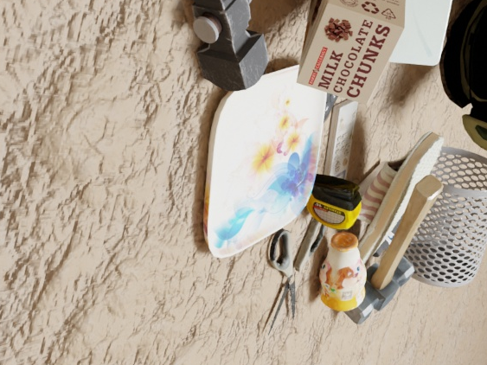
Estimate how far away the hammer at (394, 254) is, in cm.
107.2
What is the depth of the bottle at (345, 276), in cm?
105.3
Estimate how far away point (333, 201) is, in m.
0.94
